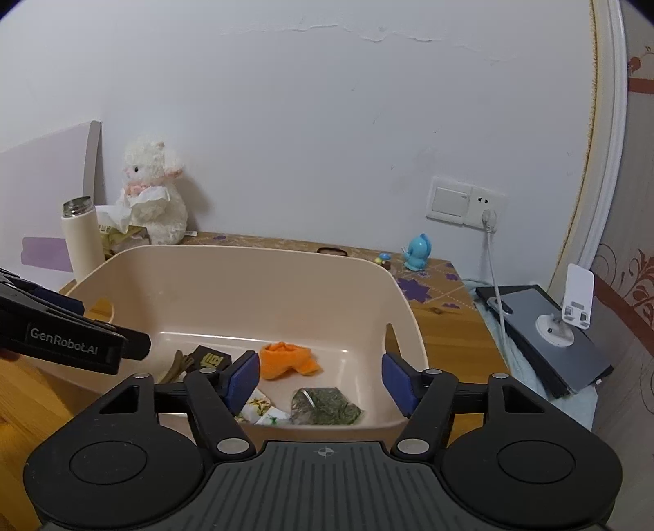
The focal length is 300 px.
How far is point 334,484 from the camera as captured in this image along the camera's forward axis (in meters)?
0.047

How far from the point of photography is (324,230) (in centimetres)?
63.4

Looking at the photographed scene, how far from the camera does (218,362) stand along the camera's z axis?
27.3 centimetres

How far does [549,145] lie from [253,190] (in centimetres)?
65.9

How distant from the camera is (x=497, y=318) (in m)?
0.543

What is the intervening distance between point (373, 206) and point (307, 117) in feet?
0.728

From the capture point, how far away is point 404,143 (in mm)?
530

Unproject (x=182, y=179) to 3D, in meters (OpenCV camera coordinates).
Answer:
(-0.319, -0.235, 0.586)

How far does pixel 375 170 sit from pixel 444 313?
0.995ft

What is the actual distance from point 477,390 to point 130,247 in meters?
0.555

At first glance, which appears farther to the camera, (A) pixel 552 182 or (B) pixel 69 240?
(A) pixel 552 182

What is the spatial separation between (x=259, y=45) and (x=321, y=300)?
0.506 meters

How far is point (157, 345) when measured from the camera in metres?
0.325

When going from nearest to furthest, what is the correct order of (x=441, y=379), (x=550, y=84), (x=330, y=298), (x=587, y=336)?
(x=441, y=379) → (x=330, y=298) → (x=550, y=84) → (x=587, y=336)

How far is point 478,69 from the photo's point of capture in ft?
1.413

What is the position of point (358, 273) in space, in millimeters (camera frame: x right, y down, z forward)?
(31, -13, 310)

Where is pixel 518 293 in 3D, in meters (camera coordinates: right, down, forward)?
(0.432, 0.015, 0.597)

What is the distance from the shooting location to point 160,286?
316 millimetres

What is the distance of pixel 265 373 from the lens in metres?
0.298

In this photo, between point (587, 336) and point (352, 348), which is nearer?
point (352, 348)

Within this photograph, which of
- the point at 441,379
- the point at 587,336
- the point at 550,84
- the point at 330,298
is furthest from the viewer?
the point at 587,336

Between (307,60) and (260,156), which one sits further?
(260,156)

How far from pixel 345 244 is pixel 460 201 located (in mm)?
263
